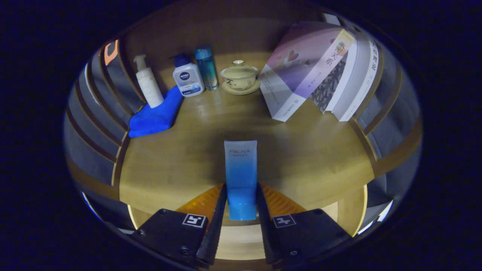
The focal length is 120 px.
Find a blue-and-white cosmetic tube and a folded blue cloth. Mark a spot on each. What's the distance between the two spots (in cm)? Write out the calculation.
Blue-and-white cosmetic tube: pixel (241, 169), depth ≈ 11.7 cm
Folded blue cloth: pixel (156, 114), depth ≈ 20.2 cm
Gap across the image ≈ 20.4 cm
Depth gap = 20.2 - 11.7 = 8.5 cm
Straight-line distance = √(gap across the image² + depth gap²) = √(20.4² + 8.5²) = 22.1 cm
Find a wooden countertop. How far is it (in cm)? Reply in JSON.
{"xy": [320, 158], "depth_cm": 14.9}
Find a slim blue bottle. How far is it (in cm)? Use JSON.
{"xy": [206, 67], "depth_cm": 21.7}
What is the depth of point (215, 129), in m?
0.19
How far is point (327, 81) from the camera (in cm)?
16.2
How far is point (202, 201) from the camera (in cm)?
9.0
